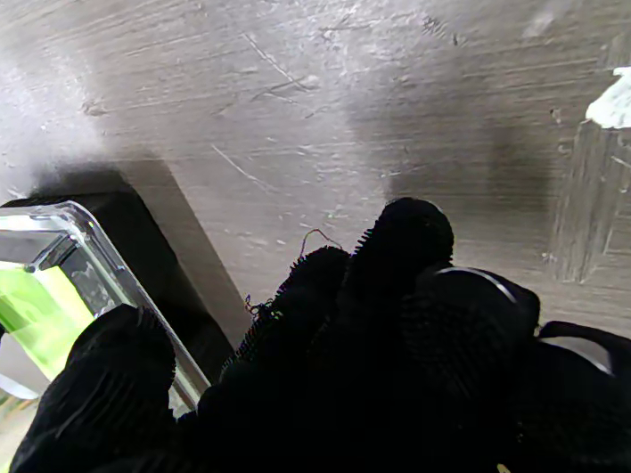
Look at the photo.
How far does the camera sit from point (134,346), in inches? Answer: Somewhere near 4.3 in.
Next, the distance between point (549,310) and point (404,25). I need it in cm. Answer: It's about 9.3 cm.
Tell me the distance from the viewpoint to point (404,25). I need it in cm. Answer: Approximately 11.6 cm.
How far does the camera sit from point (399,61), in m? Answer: Point (399,61) sits about 0.122 m away.
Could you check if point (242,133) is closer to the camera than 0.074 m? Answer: no
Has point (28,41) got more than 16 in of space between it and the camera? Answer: no
